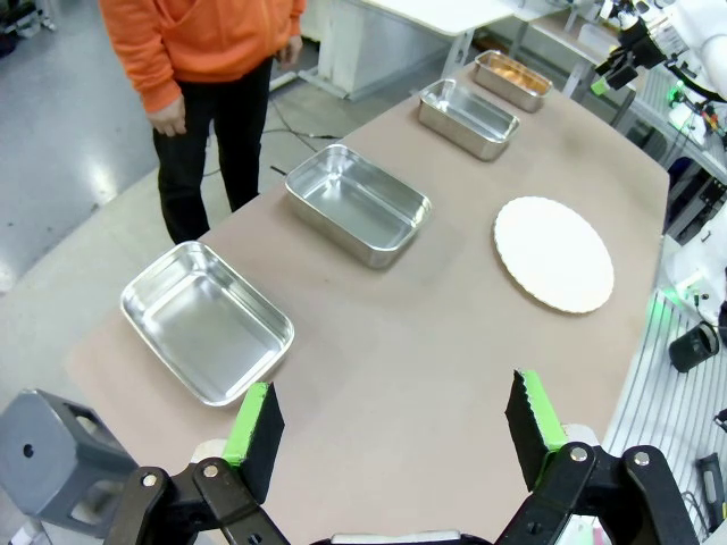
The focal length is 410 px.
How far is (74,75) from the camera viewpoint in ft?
6.961

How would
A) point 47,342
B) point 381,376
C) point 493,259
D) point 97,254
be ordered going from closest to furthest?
point 381,376
point 493,259
point 47,342
point 97,254

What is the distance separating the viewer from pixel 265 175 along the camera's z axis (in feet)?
6.042

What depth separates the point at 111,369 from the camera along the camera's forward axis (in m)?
0.415

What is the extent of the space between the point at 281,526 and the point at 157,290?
0.306 meters

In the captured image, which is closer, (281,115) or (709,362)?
(709,362)

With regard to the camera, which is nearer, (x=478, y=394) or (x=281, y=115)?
(x=478, y=394)

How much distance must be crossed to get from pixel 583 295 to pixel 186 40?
2.805ft

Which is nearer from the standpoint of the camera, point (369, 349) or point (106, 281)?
point (369, 349)

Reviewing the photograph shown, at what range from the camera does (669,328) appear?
766mm

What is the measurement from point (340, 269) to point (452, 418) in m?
0.237

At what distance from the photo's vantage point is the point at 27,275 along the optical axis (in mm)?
1380

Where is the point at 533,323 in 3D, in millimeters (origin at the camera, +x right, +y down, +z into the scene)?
(239, 62, 544)

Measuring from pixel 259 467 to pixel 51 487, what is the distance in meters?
0.934

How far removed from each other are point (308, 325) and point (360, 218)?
7.18 inches

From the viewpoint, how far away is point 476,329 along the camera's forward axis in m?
0.524

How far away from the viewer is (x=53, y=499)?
2.061 ft

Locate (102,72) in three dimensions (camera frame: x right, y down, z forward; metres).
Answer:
(-1.771, -1.405, 2.161)

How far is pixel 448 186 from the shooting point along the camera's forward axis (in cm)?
66.0

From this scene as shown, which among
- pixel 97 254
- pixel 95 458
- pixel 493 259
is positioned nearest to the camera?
pixel 493 259

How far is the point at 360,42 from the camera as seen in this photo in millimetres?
1974

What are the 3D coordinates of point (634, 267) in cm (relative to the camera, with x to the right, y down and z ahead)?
(49.6, -2.1, 64.3)

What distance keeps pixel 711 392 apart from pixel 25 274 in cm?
242.4
